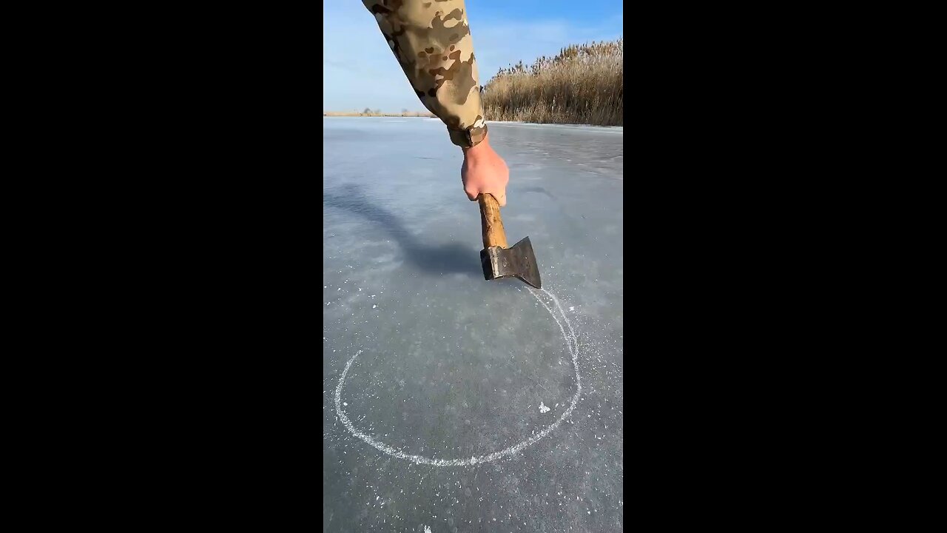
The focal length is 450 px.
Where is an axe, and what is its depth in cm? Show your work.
Position in the image: (499, 250)
Opposite edges: (476, 198), (536, 287)
Apparent size = sqrt((536 - 476)^2 + (287 - 198)^2) = 107 px
Real size: about 18.4 cm
Distance = focal length * real size / apparent size = 450 * 18.4 / 107 = 77.4 cm
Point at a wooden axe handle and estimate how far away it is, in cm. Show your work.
Position in the image: (491, 222)
Opposite edges: (485, 195), (496, 246)
Apparent size = sqrt((496 - 485)^2 + (246 - 195)^2) = 52 px
Real size: about 9.3 cm
Distance = focal length * real size / apparent size = 450 * 9.3 / 52 = 80.5 cm
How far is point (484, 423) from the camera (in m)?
0.519
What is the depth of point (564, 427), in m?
0.513
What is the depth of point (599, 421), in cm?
51.8
